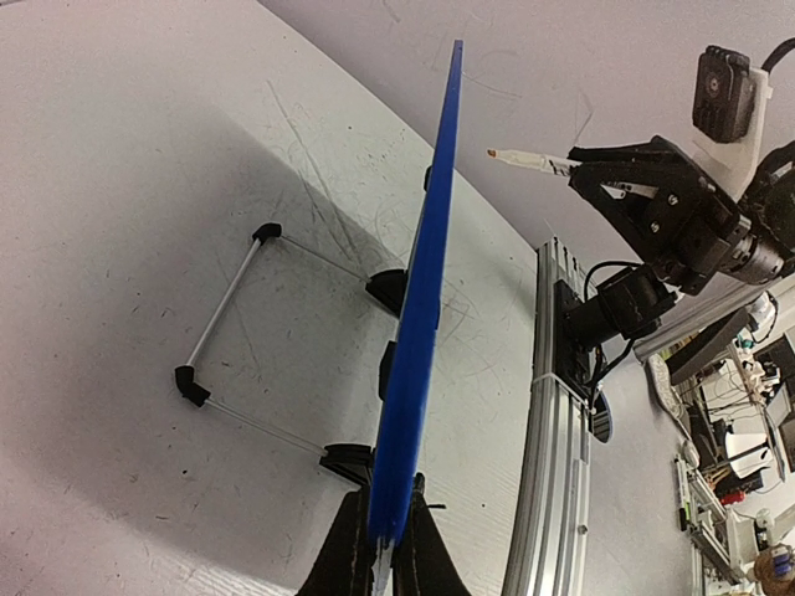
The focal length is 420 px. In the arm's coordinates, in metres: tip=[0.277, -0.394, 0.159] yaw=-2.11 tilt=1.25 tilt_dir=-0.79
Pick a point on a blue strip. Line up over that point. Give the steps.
Blue strip: pixel (401, 416)
Spot straight below the gripper: (212, 538)
Offset right in the picture ≈ -0.026 m, after correcting for the viewing angle (in raw pixels, the point is right of the landing spot)
Offset up in the picture ≈ 0.003 m
Picture right, in the arm's axes = (cos(yaw), sin(yaw)) = (cos(-2.11), sin(-2.11)) = (-0.513, -0.858)
Picture up, in the arm's axes = (-sin(yaw), cos(yaw)) = (0.858, -0.513)
Move = offset right × picture right + offset up × picture up = -0.026 × (-0.513, -0.858) + 0.003 × (0.858, -0.513) = (0.016, 0.021) m
Target = tip + move = (0.277, -0.394) + (0.016, 0.021) = (0.293, -0.373) m
Length of the move = √(0.016² + 0.021²) = 0.026 m
Lined up before moving (within 0.02 m)? 0.026 ≥ 0.02, so no
